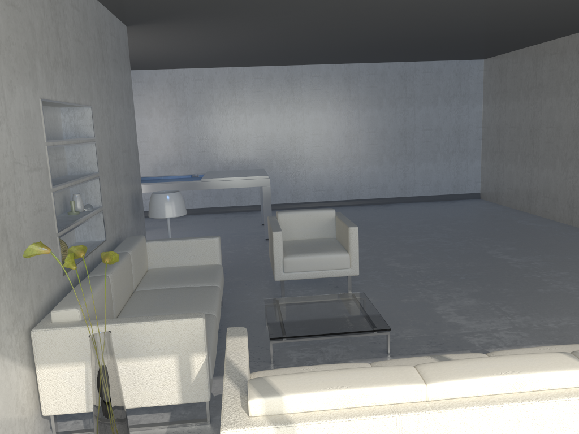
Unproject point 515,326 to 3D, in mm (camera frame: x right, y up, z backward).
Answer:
(1616, -783, -3588)

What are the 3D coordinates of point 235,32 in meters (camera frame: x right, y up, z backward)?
(-0.59, 2.00, -5.45)

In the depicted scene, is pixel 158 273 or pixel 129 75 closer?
pixel 158 273

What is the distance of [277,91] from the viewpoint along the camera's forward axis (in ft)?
28.4

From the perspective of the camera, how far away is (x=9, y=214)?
2245 millimetres

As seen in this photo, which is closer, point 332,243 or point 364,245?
point 332,243

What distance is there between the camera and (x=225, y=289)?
15.4ft

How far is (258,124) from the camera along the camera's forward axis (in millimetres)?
8711

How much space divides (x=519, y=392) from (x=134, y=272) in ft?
8.91

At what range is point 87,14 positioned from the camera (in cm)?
361

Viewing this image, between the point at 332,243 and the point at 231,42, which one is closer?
the point at 332,243

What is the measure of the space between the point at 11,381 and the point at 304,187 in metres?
7.08

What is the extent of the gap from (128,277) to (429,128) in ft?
22.9

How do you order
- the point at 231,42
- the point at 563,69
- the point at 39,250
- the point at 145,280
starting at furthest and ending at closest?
the point at 563,69, the point at 231,42, the point at 145,280, the point at 39,250

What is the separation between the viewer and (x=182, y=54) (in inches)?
270

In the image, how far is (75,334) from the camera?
235 centimetres

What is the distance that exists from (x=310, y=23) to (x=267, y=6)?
35.7 inches

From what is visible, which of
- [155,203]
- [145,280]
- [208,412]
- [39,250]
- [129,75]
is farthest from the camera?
[129,75]

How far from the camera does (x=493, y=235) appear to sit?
21.0 ft

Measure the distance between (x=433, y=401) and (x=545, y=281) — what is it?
346cm

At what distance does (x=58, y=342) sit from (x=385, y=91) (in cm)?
758

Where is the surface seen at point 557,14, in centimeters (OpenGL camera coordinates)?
(278, 210, -521)

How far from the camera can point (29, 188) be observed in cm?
247
